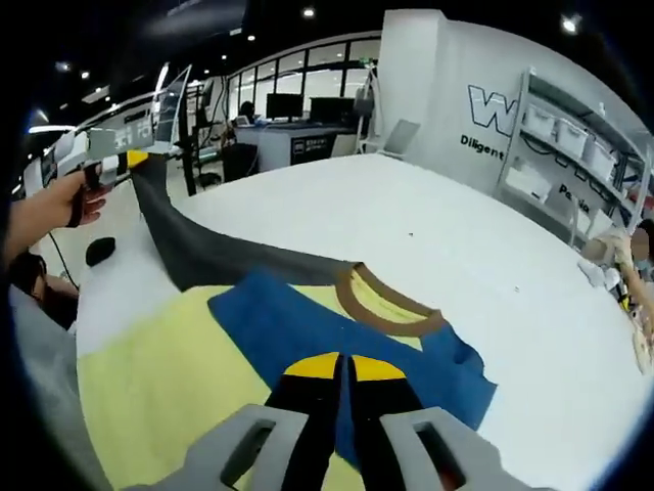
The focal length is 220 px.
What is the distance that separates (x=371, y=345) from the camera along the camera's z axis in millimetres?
194

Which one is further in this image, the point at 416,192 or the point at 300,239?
the point at 416,192

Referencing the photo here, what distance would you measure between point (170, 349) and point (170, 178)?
14.630ft

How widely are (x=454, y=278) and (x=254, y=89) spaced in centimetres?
628.4

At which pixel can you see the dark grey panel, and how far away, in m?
(203, 246), 0.272 m

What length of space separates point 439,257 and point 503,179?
1668 millimetres

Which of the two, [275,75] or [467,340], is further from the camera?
[275,75]

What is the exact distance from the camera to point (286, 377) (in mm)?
76

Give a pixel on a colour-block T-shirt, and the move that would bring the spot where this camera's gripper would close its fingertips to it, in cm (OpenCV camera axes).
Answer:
(308, 326), offset (-4.1, 1.6, 7.9)

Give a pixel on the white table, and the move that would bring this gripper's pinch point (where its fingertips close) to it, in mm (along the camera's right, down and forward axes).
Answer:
(450,225), offset (236, -122, 302)

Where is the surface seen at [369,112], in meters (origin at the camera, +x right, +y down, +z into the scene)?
(0.349, -1.613, 2.018)

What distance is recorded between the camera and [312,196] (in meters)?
0.473

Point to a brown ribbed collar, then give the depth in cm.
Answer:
(382, 297), 24.6 cm

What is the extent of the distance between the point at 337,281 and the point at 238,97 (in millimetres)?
7069

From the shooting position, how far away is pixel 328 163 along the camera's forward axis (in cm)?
72.1

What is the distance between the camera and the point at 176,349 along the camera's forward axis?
0.526 feet

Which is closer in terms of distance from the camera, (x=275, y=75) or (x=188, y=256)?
(x=188, y=256)

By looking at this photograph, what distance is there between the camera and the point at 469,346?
0.187 m

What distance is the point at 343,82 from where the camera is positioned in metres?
2.771

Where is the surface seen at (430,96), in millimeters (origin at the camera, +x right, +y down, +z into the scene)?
(982, -1693, 1678)

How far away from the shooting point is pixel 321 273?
0.893 ft
